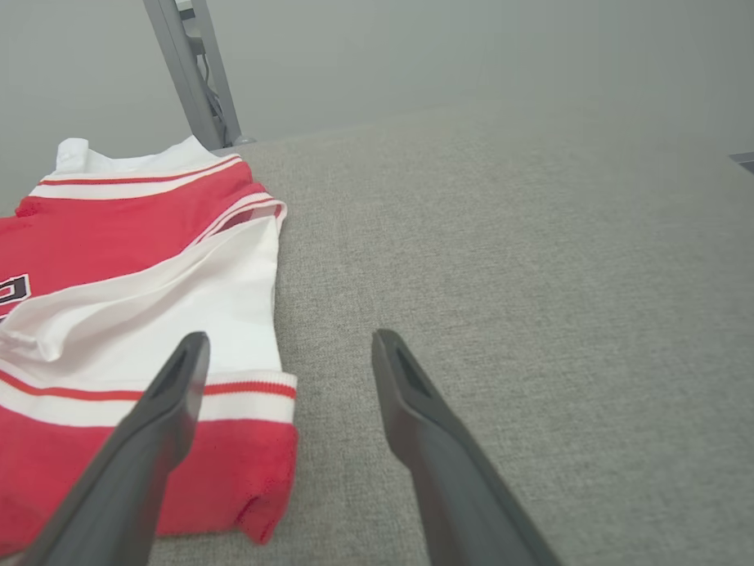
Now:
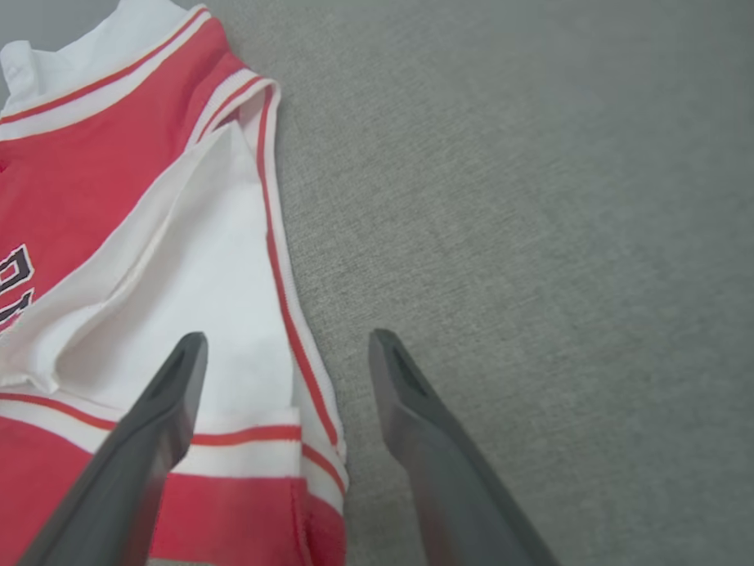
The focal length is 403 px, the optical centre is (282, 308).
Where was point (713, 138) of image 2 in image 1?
out of view
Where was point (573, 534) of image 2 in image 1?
out of view
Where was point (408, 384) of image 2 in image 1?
on the gripper
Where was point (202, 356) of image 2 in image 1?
on the gripper
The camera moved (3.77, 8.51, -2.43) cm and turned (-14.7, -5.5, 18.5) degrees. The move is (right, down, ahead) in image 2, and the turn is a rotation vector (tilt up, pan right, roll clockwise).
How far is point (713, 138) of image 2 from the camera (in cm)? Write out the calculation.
Same point in image 1: out of view, so can't triangulate
Depth: about 9.8 cm
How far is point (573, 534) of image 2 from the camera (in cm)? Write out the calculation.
Same point in image 1: out of view, so can't triangulate
Depth: about 8.9 cm
